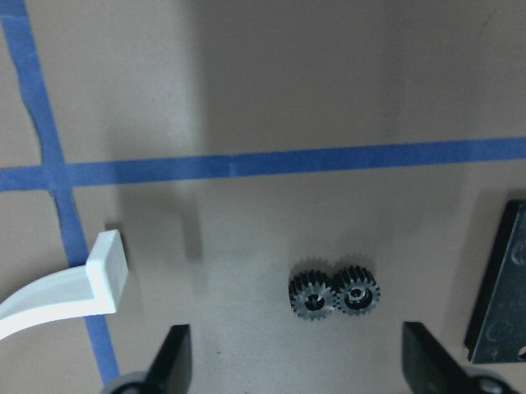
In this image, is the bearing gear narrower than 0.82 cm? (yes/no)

No.

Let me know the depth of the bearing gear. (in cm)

18 cm.

